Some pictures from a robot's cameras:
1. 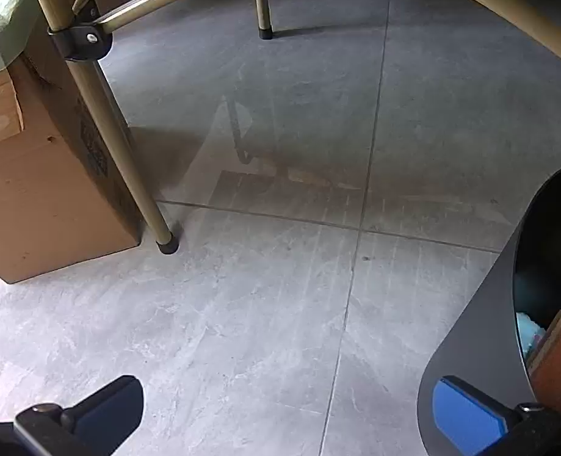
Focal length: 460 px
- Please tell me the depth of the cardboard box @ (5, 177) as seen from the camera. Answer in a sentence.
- From the lens, the cardboard box @ (5, 177) is about 38.3 cm away.
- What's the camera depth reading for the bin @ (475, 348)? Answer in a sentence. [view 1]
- The camera sees the bin @ (475, 348) at a depth of 23.9 cm.
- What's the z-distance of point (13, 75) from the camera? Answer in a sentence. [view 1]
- Seen from the camera, point (13, 75) lies at a depth of 29.6 cm.
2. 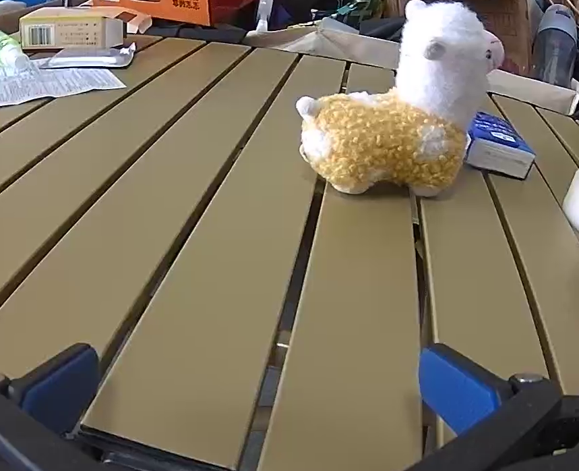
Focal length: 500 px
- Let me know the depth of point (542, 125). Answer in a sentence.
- In this image, the depth of point (542, 125) is roughly 50.9 cm.
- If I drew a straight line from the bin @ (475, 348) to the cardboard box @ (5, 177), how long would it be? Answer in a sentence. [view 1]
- The real-world distance between the bin @ (475, 348) and the cardboard box @ (5, 177) is approximately 42.2 cm.
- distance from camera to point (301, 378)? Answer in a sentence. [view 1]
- Along the camera's viewing axis, point (301, 378) is 45.1 cm out.
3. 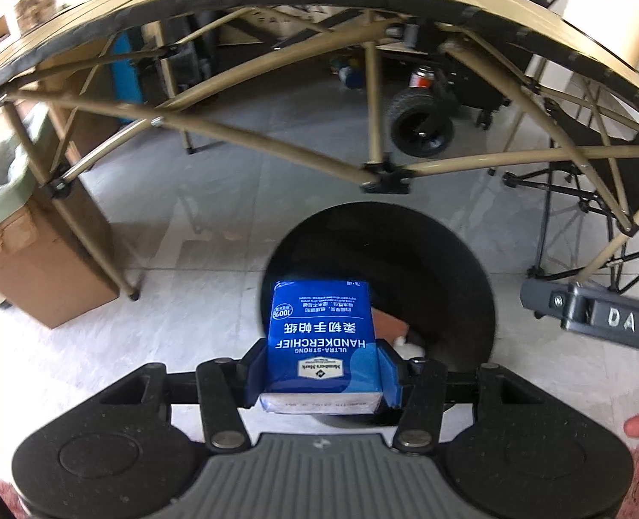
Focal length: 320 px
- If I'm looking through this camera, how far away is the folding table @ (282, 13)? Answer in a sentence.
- The folding table @ (282, 13) lies at roughly 45.9 cm from the camera.
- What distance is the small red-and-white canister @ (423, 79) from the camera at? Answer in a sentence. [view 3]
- The small red-and-white canister @ (423, 79) appears at a camera distance of 75.8 cm.
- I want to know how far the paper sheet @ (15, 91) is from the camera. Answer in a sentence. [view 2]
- The paper sheet @ (15, 91) is at a depth of 39.9 cm.
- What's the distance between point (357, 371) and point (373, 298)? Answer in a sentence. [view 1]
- Measured point to point, point (357, 371) and point (373, 298) are 8.4 cm apart.
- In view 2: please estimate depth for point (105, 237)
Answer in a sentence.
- Point (105, 237) is at a depth of 23.9 cm.
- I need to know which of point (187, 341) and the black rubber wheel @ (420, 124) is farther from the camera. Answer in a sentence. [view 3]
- Seen from the camera, of point (187, 341) and the black rubber wheel @ (420, 124) the further one is the black rubber wheel @ (420, 124).
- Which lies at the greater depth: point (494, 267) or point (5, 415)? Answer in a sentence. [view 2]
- Checking point (494, 267) against point (5, 415), the farther from the camera turns out to be point (494, 267).
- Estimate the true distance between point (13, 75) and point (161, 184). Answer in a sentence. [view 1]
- The distance from point (13, 75) to point (161, 184) is 31.0 cm.
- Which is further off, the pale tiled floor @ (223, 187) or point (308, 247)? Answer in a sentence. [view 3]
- Between the pale tiled floor @ (223, 187) and point (308, 247), the more distant from the lens is the pale tiled floor @ (223, 187).
